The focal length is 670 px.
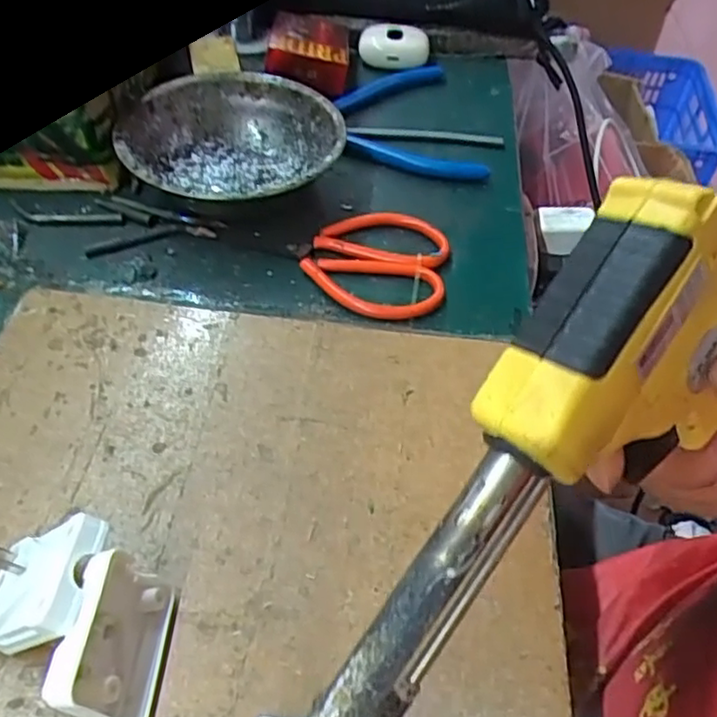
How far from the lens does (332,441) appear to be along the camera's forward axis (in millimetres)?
292

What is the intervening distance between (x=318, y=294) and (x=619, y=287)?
20.6cm

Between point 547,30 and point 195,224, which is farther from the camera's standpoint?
point 547,30

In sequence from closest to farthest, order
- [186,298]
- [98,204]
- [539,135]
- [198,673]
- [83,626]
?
[83,626]
[198,673]
[186,298]
[98,204]
[539,135]

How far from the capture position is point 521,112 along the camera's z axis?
0.588 metres

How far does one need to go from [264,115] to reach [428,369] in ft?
0.707

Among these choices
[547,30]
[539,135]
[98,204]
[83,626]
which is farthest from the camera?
[539,135]

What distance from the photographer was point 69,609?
0.204 meters

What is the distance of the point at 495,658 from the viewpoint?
237 mm

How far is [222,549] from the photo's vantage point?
25.7 centimetres

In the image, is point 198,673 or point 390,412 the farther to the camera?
point 390,412

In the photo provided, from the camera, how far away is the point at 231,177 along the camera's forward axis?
373mm

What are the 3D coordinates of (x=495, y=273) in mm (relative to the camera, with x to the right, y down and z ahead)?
(76, -47, 368)

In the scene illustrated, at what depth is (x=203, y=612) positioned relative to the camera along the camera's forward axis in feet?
0.794

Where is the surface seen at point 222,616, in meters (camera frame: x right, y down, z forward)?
(-0.049, 0.093, 0.241)

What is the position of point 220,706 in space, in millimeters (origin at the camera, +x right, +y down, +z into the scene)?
(-46, 116, 223)

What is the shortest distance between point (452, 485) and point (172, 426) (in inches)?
4.89

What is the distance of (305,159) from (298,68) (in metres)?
0.081

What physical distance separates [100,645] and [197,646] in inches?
1.32

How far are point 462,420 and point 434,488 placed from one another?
0.128 feet

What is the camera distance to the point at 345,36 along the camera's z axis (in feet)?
1.628

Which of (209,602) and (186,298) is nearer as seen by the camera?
(209,602)

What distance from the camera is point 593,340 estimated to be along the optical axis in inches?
6.38
